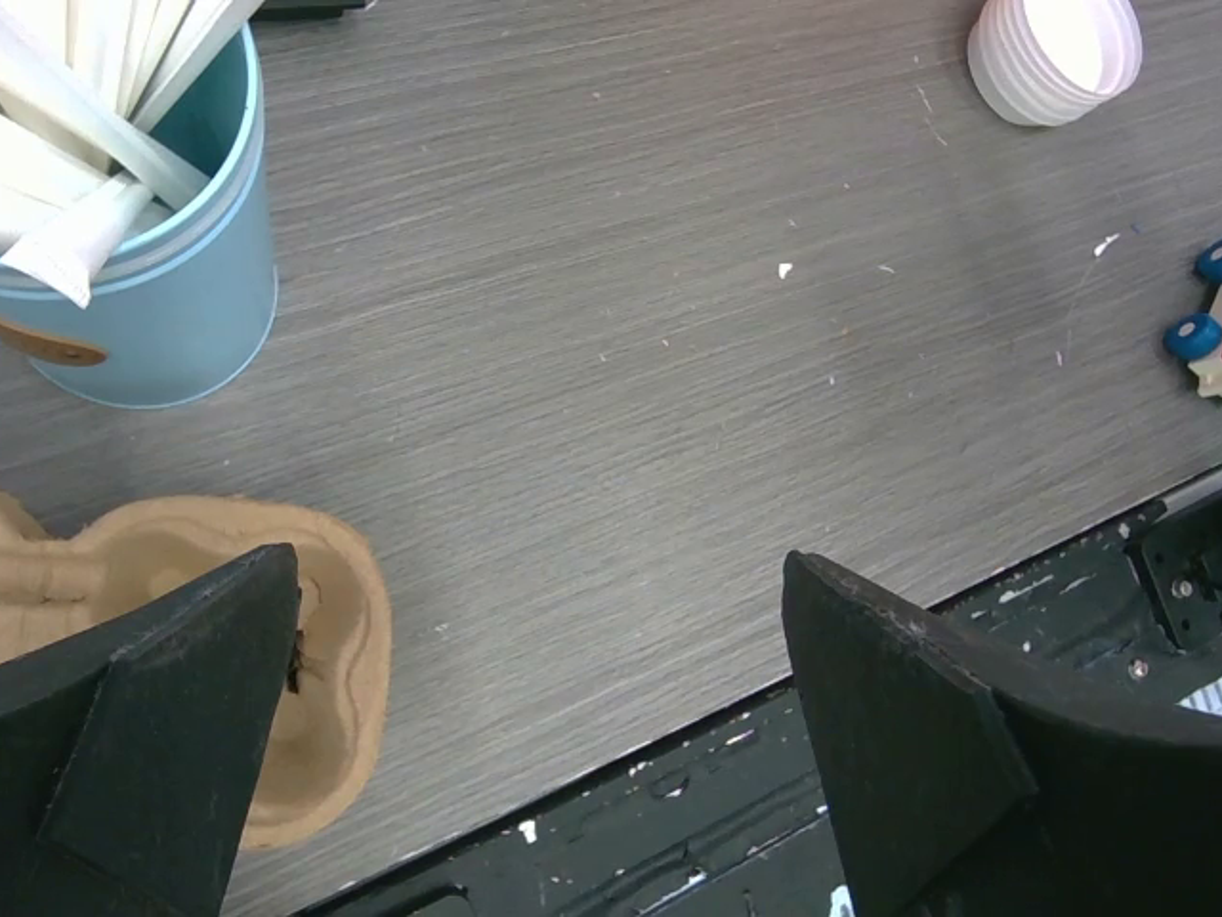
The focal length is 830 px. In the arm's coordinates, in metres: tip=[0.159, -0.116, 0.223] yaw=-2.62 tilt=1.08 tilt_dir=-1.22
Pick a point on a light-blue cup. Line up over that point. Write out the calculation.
Light-blue cup: pixel (144, 352)
Going straight down, the gripper lands at: (397, 591)
Error right in the image ≈ -0.092 m
Error up in the image ≈ 0.073 m
Image right, in the arm's axes = (cos(yaw), sin(yaw)) = (cos(-2.62), sin(-2.62)) = (-0.867, -0.498)
Image up, in the arm's axes = (-sin(yaw), cos(yaw)) = (0.498, -0.867)
Move = error right × image right + error up × image up = -0.092 × (-0.867, -0.498) + 0.073 × (0.498, -0.867) = (0.116, -0.017) m
Target = tip + move = (0.159, -0.116) + (0.116, -0.017) = (0.275, -0.133) m
Distance to move = √(0.116² + (-0.017)²) = 0.117 m
Lined up before moving (within 0.02 m)? 0.117 ≥ 0.02, so no
